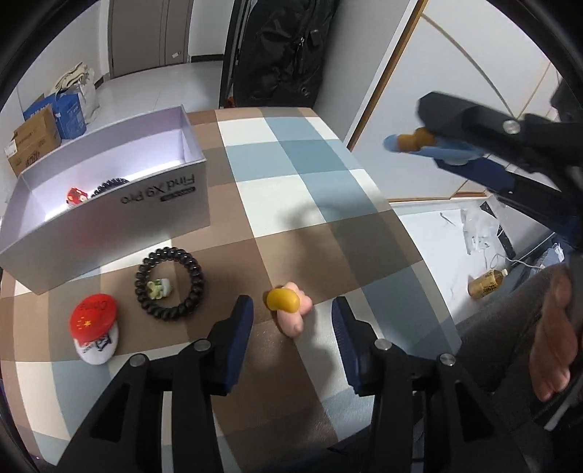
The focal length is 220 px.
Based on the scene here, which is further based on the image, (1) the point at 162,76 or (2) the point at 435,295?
(1) the point at 162,76

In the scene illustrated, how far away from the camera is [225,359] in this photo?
7.1 cm

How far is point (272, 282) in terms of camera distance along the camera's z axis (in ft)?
0.497

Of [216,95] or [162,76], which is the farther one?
[162,76]

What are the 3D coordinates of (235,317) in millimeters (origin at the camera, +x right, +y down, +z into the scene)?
(-25, 31, 94)

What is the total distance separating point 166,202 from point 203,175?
29mm

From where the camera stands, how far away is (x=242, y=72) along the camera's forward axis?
397 millimetres

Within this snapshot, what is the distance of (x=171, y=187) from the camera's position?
11.4 centimetres

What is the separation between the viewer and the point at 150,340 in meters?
0.111

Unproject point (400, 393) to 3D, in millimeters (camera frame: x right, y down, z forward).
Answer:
(32, 43, 50)

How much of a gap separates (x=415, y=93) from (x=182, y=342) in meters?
0.529

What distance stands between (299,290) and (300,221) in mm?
67

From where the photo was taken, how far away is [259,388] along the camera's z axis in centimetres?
11.4

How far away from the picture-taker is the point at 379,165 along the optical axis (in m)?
0.517

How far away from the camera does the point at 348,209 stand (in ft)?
0.670

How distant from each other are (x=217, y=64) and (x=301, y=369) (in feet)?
7.826

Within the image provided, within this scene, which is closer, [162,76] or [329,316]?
[329,316]
